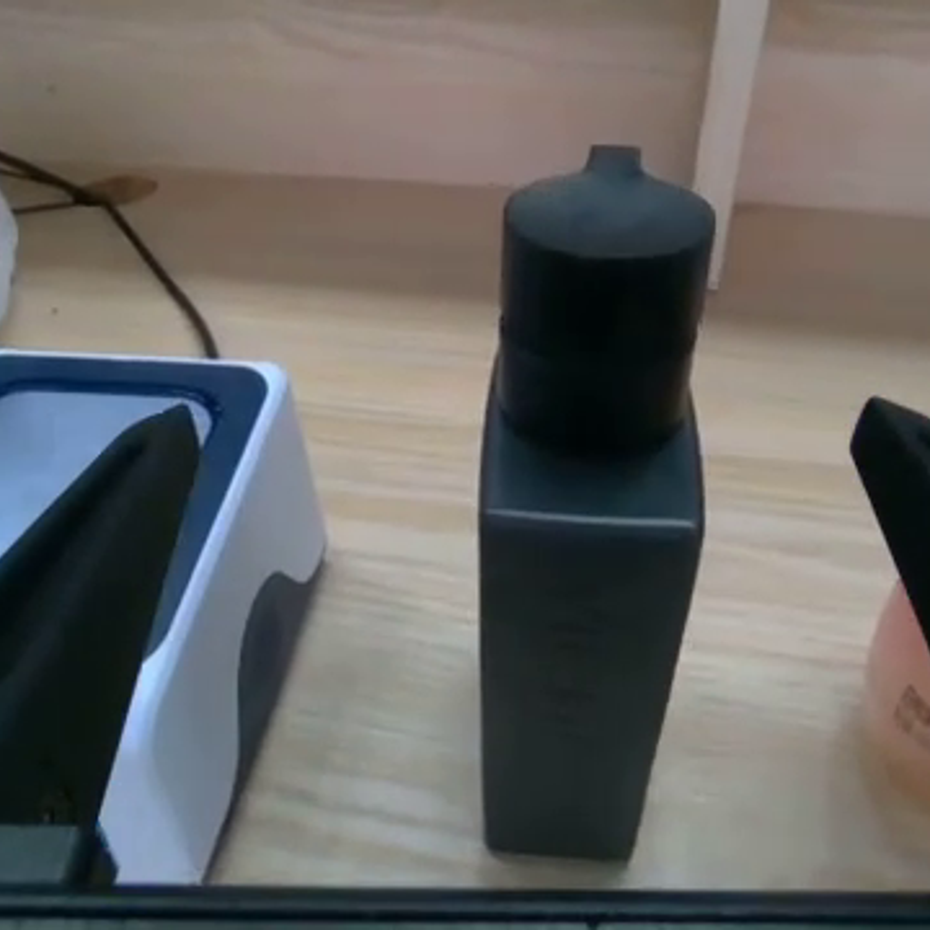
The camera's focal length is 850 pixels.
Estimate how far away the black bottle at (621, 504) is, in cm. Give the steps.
Real size: about 3.5 cm
Edges: (482, 499), (704, 507)
Apparent size = sqrt((704 - 482)^2 + (507 - 499)^2) = 222 px
Distance = focal length * real size / apparent size = 850 * 3.5 / 222 = 13.4 cm
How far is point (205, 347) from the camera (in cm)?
36.0
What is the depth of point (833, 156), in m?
0.425
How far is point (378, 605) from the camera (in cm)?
24.7
